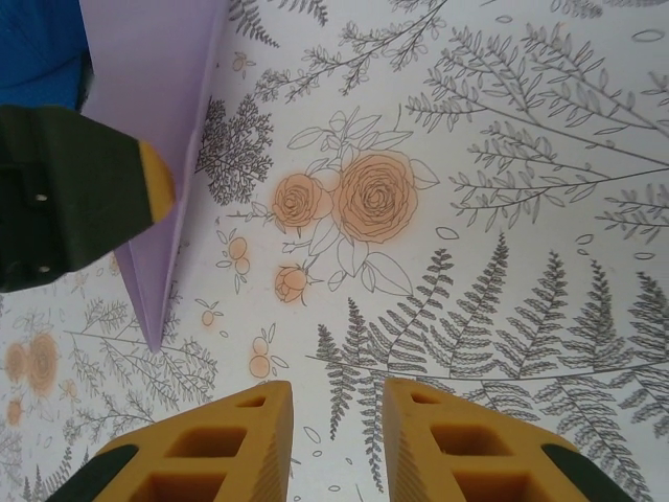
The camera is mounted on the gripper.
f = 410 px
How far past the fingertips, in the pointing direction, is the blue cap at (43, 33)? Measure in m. 0.236 m in the pointing direction.
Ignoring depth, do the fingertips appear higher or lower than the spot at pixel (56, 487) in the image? The fingertips are higher in the image.
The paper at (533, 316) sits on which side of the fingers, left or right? Right.
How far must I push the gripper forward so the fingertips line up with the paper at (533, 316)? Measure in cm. That'd be 4.9 cm.
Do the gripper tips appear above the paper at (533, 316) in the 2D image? No.
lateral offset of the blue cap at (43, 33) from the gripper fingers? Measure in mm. Close to 193 mm left.
